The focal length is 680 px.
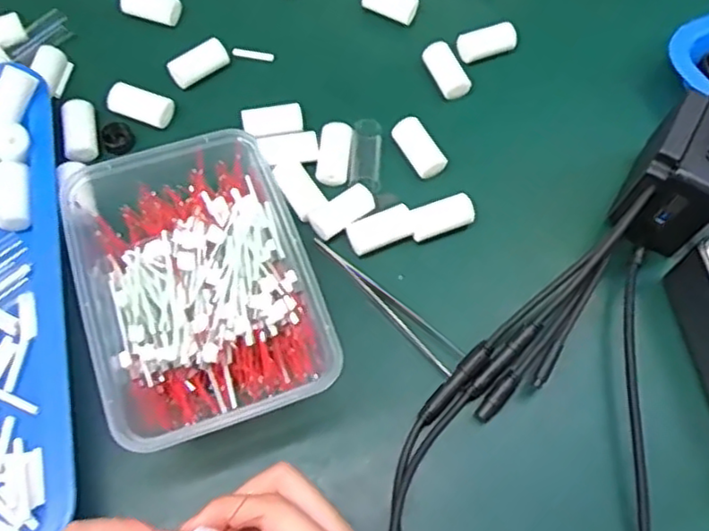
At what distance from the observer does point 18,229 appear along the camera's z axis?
42.4cm

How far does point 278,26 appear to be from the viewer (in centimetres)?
52.5

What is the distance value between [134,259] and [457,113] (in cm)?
25.1

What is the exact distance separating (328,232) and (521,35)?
0.758 ft

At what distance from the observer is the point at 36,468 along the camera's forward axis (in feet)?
1.198

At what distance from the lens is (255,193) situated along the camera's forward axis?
394 millimetres

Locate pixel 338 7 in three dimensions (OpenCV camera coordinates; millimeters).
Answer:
(-12, -204, 535)

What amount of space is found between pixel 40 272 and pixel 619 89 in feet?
1.347

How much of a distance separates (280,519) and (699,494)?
0.788 feet

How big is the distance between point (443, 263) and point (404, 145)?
8.8 cm

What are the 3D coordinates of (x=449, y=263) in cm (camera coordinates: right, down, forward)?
(6.2, -0.1, 44.3)

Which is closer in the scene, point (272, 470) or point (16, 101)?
point (272, 470)

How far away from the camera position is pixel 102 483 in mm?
369

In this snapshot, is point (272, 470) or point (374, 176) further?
point (374, 176)

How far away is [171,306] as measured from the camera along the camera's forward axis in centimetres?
36.9

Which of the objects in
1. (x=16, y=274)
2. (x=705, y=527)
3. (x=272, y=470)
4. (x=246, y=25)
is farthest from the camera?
(x=246, y=25)

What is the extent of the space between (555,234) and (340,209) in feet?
0.470

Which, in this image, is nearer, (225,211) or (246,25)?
(225,211)

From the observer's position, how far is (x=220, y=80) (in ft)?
1.644

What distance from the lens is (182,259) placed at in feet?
1.218

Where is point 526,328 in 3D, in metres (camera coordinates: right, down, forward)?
(0.101, 0.037, 0.398)

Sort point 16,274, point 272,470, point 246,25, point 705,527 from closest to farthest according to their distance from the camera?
point 272,470 → point 705,527 → point 16,274 → point 246,25

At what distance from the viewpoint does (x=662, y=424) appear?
1.311 ft
